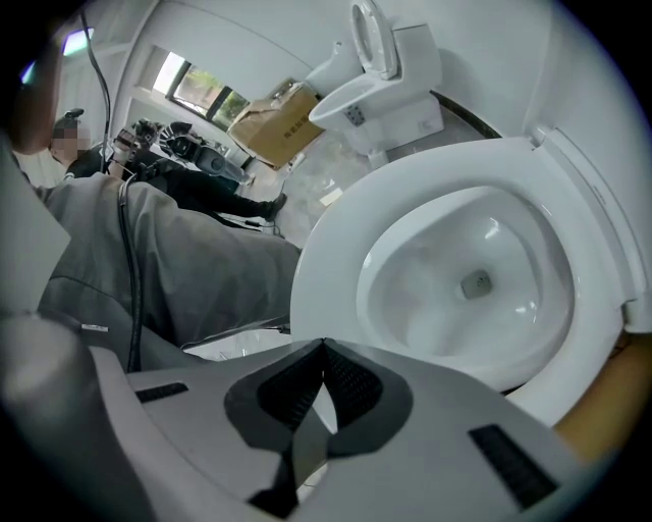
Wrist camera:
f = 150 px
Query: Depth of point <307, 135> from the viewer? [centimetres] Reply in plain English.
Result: Seen from the camera, point <307, 135> lies at a depth of 118.8 cm.
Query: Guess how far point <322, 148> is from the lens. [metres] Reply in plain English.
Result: The distance from the camera to point <322, 148> is 1.128 m.
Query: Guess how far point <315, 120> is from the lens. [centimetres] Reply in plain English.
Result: Point <315, 120> is at a depth of 62.8 cm.
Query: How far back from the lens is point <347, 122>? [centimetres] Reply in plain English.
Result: Point <347, 122> sits 57.1 cm from the camera.
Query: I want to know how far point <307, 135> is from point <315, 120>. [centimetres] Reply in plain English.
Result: Going straight from point <307, 135> to point <315, 120> covers 73.1 cm.
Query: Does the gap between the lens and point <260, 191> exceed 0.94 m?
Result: yes
